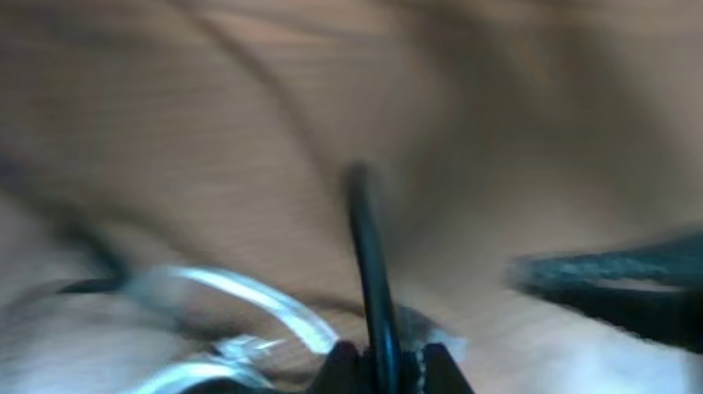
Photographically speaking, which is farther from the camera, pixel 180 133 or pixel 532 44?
pixel 532 44

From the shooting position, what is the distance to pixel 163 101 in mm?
201

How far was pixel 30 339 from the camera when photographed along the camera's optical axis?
0.18 meters

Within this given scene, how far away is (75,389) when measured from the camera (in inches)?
7.21

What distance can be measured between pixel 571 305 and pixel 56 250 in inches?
6.71

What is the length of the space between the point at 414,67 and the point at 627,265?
136 mm

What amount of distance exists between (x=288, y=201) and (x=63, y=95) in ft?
0.28

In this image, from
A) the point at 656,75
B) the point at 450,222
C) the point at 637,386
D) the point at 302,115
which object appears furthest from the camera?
the point at 656,75

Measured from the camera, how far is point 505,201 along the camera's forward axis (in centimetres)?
29.5

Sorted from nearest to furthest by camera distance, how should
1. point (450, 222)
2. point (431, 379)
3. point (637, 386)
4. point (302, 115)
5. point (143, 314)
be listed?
point (431, 379)
point (143, 314)
point (302, 115)
point (450, 222)
point (637, 386)

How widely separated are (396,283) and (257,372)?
72mm

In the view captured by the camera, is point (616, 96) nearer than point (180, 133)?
No

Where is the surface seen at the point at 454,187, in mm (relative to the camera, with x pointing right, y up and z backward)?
(51, 5, -275)

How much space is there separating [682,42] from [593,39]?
123mm

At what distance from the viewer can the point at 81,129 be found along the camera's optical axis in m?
0.19

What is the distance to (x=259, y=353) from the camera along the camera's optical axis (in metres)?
0.22

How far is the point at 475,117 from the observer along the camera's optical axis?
285 mm

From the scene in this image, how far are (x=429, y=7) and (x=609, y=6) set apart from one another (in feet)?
0.54

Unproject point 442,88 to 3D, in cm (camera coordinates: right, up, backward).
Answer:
(4.5, 5.4, -27.4)

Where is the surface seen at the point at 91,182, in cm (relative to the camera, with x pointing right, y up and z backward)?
(-8.3, 0.5, -18.8)

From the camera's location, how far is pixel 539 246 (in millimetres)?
309

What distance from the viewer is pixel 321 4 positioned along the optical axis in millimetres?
238

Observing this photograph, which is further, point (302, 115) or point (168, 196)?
point (302, 115)
